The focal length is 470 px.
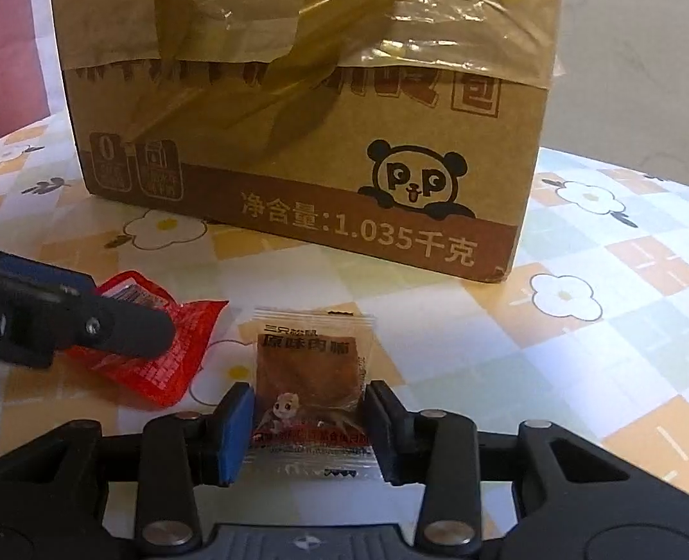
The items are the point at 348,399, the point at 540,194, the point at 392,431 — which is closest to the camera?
the point at 392,431

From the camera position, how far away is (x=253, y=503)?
0.435ft

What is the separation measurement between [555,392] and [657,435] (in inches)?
1.93

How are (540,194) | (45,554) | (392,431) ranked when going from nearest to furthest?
(45,554)
(392,431)
(540,194)

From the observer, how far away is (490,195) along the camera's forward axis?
0.21 metres

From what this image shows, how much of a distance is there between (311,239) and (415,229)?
59 millimetres

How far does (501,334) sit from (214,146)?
6.89 inches

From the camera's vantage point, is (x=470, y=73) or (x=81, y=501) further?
(x=470, y=73)

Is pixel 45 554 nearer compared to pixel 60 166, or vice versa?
pixel 45 554

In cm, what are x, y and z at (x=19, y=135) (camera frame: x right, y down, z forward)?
(-38.9, -17.6, 46.3)

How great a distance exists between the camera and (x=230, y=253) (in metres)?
0.25

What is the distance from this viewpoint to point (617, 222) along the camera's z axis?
295 mm

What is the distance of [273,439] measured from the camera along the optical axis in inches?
4.95

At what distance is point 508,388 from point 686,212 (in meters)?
0.28

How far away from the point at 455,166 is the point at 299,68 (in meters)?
0.08

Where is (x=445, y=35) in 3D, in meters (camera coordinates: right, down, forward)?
(0.042, -0.097, 0.171)

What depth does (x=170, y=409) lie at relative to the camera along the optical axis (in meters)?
0.17

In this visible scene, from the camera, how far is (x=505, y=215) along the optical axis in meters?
0.21

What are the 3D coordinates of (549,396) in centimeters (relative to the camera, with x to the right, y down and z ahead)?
(8.2, 4.6, 17.4)

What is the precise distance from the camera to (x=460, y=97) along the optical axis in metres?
0.19

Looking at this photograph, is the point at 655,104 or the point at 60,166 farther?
the point at 655,104

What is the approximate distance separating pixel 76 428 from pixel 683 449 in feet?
0.67

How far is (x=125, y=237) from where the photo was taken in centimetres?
26.8
